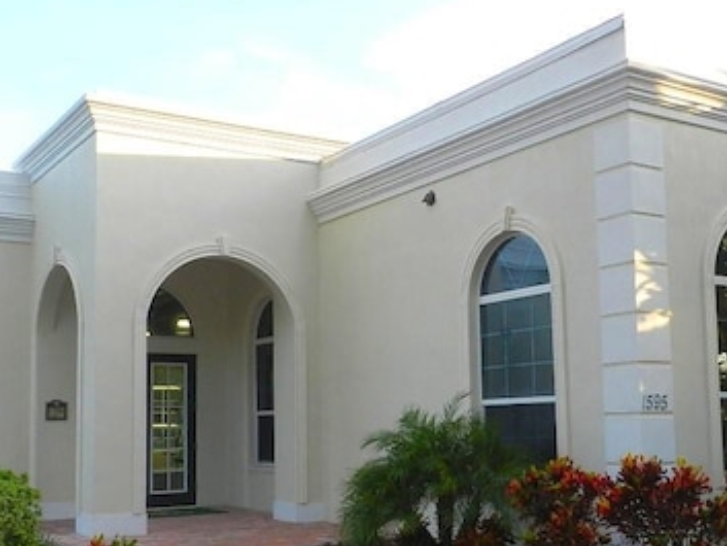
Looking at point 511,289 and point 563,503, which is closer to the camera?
point 563,503

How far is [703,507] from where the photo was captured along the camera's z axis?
741cm

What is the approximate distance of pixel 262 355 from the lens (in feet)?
47.0

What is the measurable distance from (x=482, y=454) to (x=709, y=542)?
2246mm

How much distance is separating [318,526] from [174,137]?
5.13 meters

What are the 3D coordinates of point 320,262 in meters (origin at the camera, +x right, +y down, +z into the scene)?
(-0.57, -0.13, 13.33)

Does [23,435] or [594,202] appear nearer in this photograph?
[594,202]

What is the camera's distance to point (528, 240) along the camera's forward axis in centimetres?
1006

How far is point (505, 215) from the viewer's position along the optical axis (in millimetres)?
10107

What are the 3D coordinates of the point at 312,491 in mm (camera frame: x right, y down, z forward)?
(-660, 2801, 12611)

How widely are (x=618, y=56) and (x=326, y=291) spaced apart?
17.8ft

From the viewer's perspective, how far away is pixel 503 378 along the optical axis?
33.5 ft

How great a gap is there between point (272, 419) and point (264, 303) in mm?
1670

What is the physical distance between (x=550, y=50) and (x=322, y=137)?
4.48 meters

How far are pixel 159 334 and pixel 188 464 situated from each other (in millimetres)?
1961

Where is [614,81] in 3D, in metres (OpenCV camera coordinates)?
(2.25, -1.71, 8.95)

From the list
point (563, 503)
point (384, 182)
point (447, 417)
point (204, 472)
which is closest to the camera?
point (563, 503)

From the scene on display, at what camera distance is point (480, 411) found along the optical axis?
10.4 meters

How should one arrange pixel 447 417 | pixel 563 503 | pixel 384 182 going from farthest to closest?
pixel 384 182 > pixel 447 417 > pixel 563 503

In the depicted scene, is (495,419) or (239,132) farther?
(239,132)

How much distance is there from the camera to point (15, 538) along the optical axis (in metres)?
7.05

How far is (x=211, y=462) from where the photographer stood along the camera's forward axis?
48.0 feet

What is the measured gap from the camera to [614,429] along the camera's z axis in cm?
855
